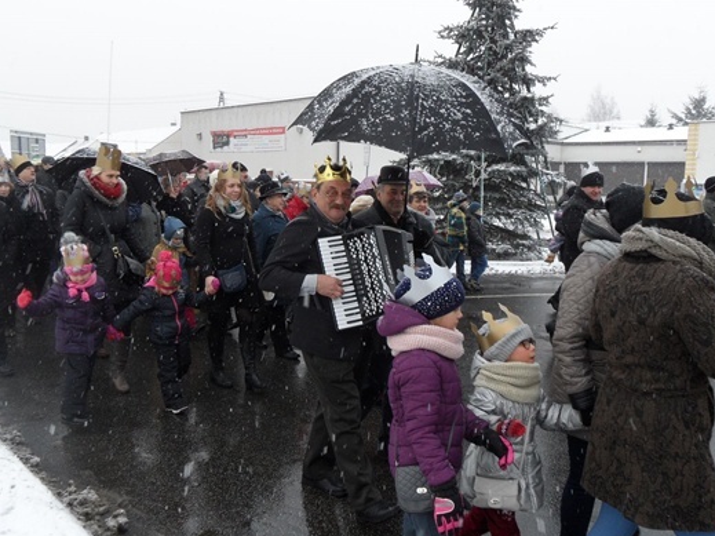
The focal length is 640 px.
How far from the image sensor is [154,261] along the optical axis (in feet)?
18.4

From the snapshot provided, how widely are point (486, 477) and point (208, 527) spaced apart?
1.79 metres

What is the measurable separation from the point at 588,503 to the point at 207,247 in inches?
151

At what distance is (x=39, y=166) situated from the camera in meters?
10.4

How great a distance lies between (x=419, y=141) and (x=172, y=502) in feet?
9.02

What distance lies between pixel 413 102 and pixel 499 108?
2.19 feet

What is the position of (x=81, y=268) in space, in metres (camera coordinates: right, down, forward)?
(-2.31, 0.00, 5.36)

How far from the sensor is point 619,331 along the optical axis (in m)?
2.66

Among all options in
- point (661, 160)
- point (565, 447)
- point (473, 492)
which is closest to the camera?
point (473, 492)

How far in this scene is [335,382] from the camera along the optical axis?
380 cm

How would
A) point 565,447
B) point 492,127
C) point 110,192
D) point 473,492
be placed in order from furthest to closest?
point 110,192 > point 565,447 > point 492,127 > point 473,492

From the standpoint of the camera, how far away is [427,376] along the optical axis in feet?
8.83

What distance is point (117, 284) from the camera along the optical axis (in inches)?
244

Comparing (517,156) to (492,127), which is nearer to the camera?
(492,127)

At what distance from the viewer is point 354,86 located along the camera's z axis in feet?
13.4

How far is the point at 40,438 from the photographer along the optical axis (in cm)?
498

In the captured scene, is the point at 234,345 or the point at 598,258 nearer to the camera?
the point at 598,258

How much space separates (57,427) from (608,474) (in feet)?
14.1

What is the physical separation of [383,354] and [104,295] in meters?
2.60

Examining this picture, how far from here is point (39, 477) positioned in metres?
4.33

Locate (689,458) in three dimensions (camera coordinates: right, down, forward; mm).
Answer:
(1337, 766, 2570)

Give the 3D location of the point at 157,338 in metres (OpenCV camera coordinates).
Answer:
(-1.73, 0.61, 5.53)

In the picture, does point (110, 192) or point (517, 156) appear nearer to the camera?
point (110, 192)
